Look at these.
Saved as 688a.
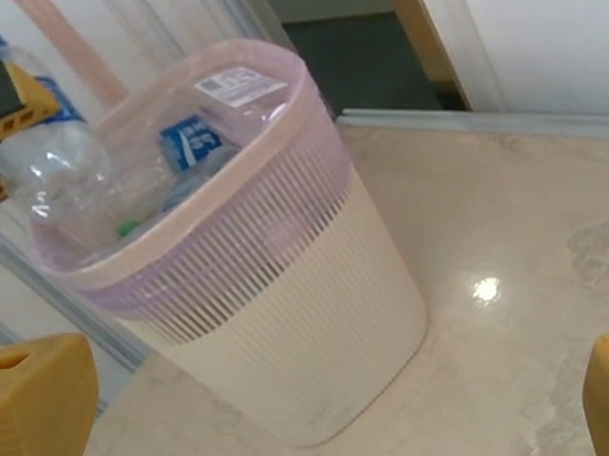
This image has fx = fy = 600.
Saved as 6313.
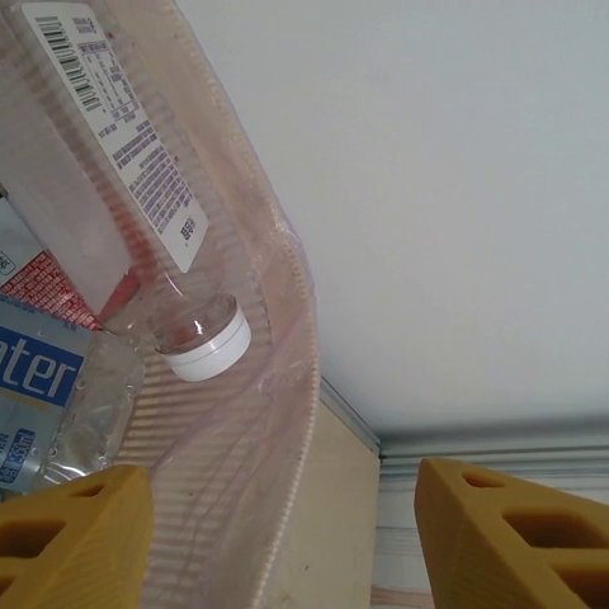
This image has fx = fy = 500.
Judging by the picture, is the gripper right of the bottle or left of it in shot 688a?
right
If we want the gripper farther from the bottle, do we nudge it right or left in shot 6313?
right
